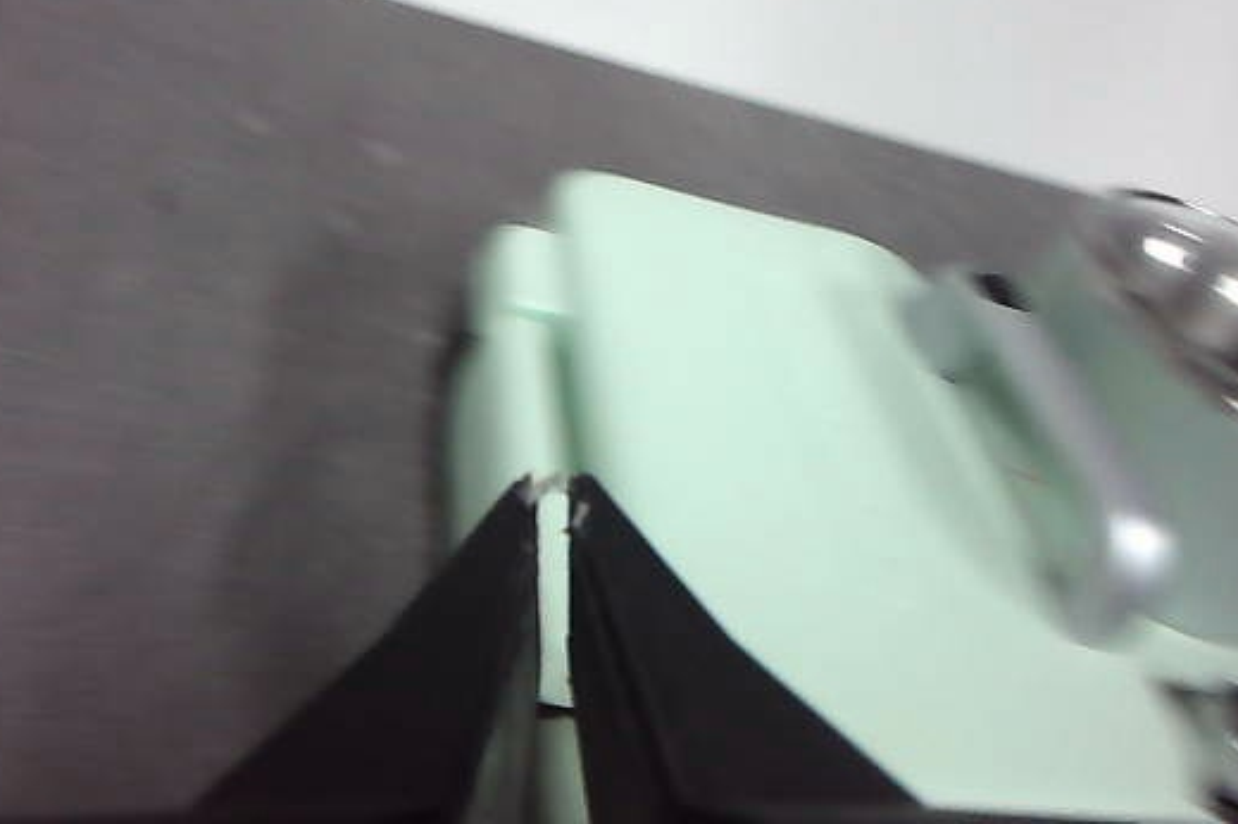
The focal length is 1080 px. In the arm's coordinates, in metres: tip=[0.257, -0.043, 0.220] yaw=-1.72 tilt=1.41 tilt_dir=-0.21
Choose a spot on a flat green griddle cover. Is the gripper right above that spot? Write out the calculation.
Flat green griddle cover: at (774, 467)
Going straight down, the gripper lands: below the picture
Gap right in the picture ~ 0.102 m
Gap up in the picture ~ 0.152 m
Picture right, in the arm's axes = (cos(yaw), sin(yaw)) = (cos(-1.72), sin(-1.72)) = (-0.149, -0.989)
Picture up, in the arm's axes = (-sin(yaw), cos(yaw)) = (0.989, -0.149)
Move = gap right * picture right + gap up * picture up = 0.102 * (-0.149, -0.989) + 0.152 * (0.989, -0.149) = (0.135, -0.124) m
New position = tip + move = (0.257, -0.043) + (0.135, -0.124) = (0.392, -0.167) m
Length of the move = sqrt(0.135**2 + (-0.124)**2) = 0.183 m
Lined up (within 0.02 m)? 0.183 >= 0.02, so no
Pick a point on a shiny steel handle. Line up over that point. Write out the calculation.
Shiny steel handle: at (1051, 444)
Going straight down, the gripper lands: below the picture
Gap right in the picture ~ 0.182 m
Gap up in the picture ~ 0.163 m
Picture right, in the arm's axes = (cos(yaw), sin(yaw)) = (cos(-1.72), sin(-1.72)) = (-0.149, -0.989)
Picture up, in the arm's axes = (-sin(yaw), cos(yaw)) = (0.989, -0.149)
Move = gap right * picture right + gap up * picture up = 0.182 * (-0.149, -0.989) + 0.163 * (0.989, -0.149) = (0.134, -0.204) m
New position = tip + move = (0.257, -0.043) + (0.134, -0.204) = (0.391, -0.247) m
Length of the move = sqrt(0.134**2 + (-0.204)**2) = 0.244 m
Lined up before the move (within 0.02 m)? 0.244 >= 0.02, so no
